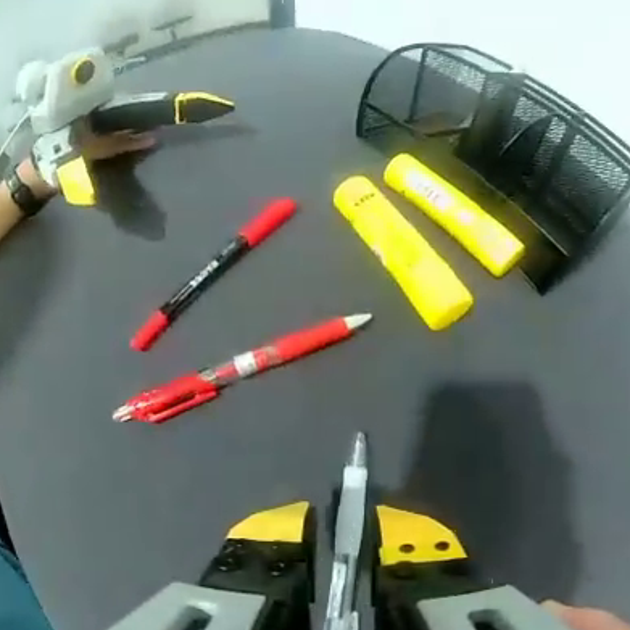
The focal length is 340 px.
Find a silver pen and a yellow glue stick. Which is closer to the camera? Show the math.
Silver pen: at (345, 617), depth ≈ 12.0 cm
Yellow glue stick: at (424, 277), depth ≈ 17.3 cm
Depths: 12.0 < 17.3
Answer: silver pen
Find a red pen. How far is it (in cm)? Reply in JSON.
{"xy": [155, 406], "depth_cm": 14.8}
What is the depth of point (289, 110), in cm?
29.1
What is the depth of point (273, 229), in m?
0.21
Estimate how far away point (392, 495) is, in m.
0.15
